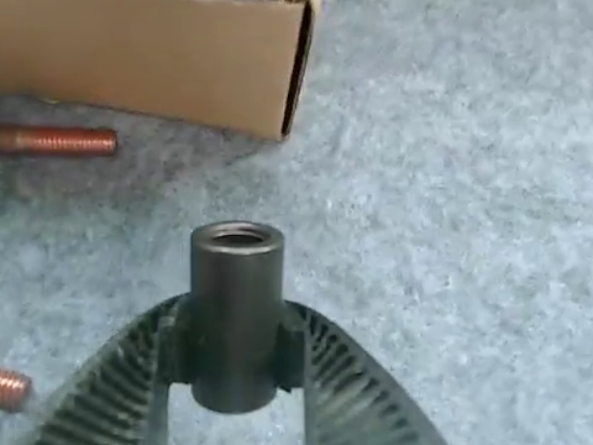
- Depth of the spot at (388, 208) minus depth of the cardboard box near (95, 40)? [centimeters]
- 3.5 cm
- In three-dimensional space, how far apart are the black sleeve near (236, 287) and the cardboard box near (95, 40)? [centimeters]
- 8.7 cm
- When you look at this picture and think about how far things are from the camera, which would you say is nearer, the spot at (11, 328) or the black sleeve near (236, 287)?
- The black sleeve near (236, 287)
